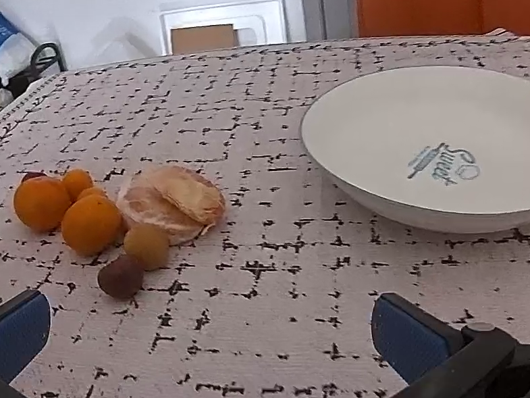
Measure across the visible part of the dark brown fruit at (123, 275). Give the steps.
True size ≈ 2.6 cm
Endpoints: (105, 293), (139, 261)
Size in the image = √((139 − 105)² + (293 − 261)²) = 47 px
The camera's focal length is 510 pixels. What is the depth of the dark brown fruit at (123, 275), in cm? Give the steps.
Depth = focal length × true size / size in the image = 510 × 2.6 / 47 = 28.2 cm
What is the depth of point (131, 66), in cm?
64.4
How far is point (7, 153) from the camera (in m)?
0.47
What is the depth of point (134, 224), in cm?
30.8
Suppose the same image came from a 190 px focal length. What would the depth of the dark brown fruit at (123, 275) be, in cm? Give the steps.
Depth = focal length × true size / size in the image = 190 × 2.6 / 47 = 10.5 cm
